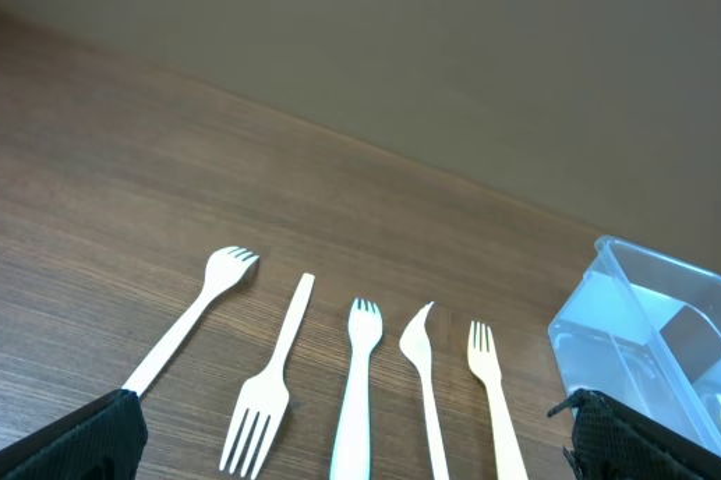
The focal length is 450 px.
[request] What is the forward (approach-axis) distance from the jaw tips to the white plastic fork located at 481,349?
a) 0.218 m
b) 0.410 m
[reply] a
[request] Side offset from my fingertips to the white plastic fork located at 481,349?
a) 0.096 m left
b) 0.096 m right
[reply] b
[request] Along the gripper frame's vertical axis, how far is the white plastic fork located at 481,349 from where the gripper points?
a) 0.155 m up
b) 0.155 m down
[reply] b
